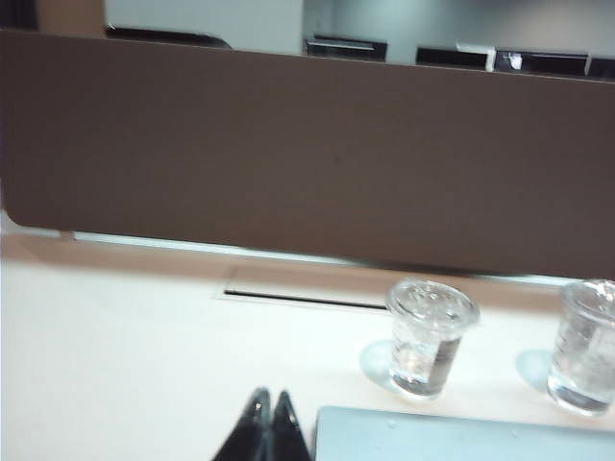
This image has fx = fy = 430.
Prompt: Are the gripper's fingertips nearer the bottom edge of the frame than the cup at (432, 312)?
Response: yes

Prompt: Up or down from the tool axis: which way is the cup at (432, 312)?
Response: down

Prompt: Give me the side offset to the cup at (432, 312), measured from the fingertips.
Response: 12.6 centimeters right

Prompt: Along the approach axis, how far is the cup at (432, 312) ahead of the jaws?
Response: approximately 28.6 centimeters

